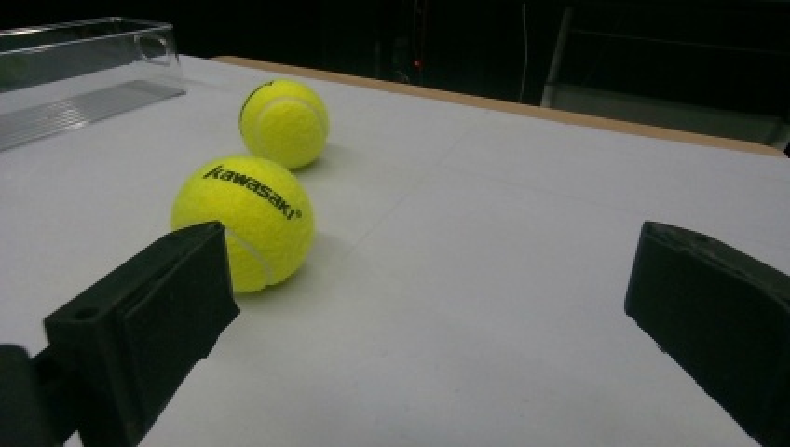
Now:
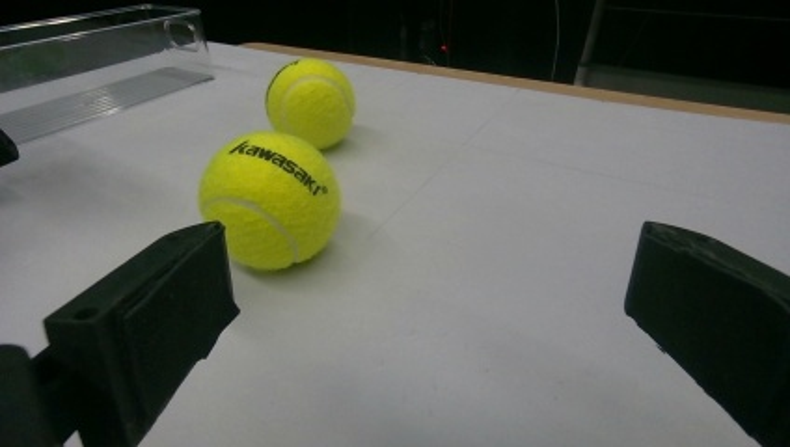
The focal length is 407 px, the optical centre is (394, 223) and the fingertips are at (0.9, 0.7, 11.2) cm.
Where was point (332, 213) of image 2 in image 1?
[306, 236]
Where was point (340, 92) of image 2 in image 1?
[314, 113]
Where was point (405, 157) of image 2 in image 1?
[378, 177]
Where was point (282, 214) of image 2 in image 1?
[257, 238]
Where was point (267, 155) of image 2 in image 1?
[242, 180]
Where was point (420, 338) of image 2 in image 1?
[395, 357]
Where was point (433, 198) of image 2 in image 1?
[405, 218]
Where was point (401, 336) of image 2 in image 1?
[376, 356]
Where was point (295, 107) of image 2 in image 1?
[269, 127]
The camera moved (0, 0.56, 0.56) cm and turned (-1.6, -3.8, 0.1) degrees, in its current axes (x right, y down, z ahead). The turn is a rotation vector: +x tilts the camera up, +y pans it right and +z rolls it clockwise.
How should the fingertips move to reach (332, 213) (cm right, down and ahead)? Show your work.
In image 1: (306, 236)
Lens distortion: small
Corrected for the turn = (306, 236) rotated by (1.6, 3.8, -0.1) degrees = (334, 225)
Disparity in y = 225 − 213 = 12 px
Pixels from centre = 225 − 223 = 2 px
Depth = (focal length × move down − pixels from centre × move ahead) ÷ disparity = (407 × 0.56 − 2 × 0.56) ÷ 12 = (227.92 − 1.12) ÷ 12 = 226.8 ÷ 12 = 18.9 cm
Right of the camera = (x − centre x) × depth ÷ focal length = (332 − 394) × 18.9 ÷ 407 = -2.9 cm
Down from the camera = (y − centre y) × depth ÷ focal length = (213 − 223) × 18.9 ÷ 407 = -0.5 cm
From the fingertips = (right, down, depth) − fingertips = (-2.9, -0.5, 18.9) − (0.9, 0.7, 11.2) = (-3.8, -1.2, 7.7) cm
Would closing now pinch that exact spot? no
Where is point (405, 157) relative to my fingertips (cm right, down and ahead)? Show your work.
In image 1: (378, 177)
Lens distortion: small
Corrected for the turn = (378, 177) rotated by (1.6, 3.8, -0.1) degrees = (405, 165)
Disparity in y = 165 − 157 = 8 px, too small to triangulate
Depth by eye ≈ 30.4 cm
Right of the camera = (x − centre x) × depth ÷ focal length = (405 − 394) × 30.4 ÷ 407 = 0.8 cm
Down from the camera = (y − centre y) × depth ÷ focal length = (157 − 223) × 30.4 ÷ 407 = -4.9 cm
From the fingertips = (right, down, depth) − fingertips = (0.8, -4.9, 30.4) − (0.9, 0.7, 11.2) = (-0.1, -5.6, 19.2) cm
Would closing now pinch that exact spot? no
